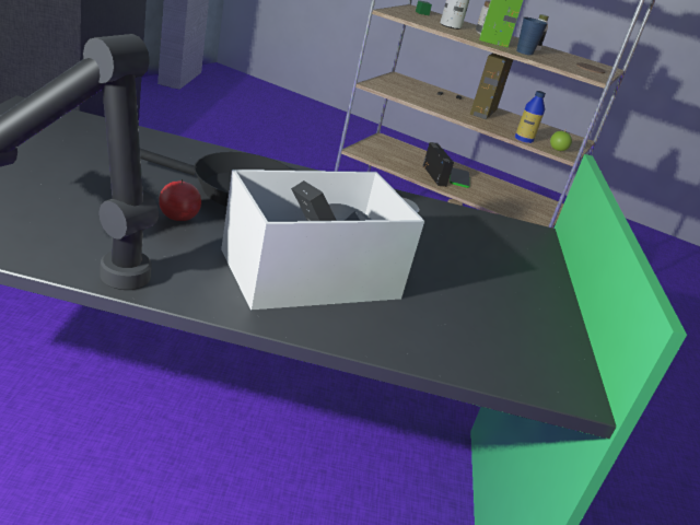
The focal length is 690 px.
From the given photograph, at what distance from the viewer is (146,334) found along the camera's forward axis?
2202 mm

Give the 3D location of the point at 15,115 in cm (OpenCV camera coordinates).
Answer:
(-48.9, -21.5, 100.4)

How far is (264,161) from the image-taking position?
165.7 cm

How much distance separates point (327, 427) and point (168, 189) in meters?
0.955

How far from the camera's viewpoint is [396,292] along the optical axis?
1311mm

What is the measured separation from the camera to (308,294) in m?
1.226

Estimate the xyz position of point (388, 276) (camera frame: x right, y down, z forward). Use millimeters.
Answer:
(72, 25, 1280)

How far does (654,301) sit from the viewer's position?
1.109 metres

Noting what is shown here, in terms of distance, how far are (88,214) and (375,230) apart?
0.575m

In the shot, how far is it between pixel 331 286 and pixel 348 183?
0.793 ft

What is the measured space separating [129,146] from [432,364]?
604mm

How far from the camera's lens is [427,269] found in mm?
1446

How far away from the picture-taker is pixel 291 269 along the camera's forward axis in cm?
117.9

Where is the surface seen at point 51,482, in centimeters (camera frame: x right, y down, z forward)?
(-71.9, 53.2, 165.6)

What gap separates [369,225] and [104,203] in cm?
43.8

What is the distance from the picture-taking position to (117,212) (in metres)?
1.091

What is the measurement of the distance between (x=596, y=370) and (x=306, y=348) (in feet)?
1.750

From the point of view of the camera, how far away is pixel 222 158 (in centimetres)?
162.8
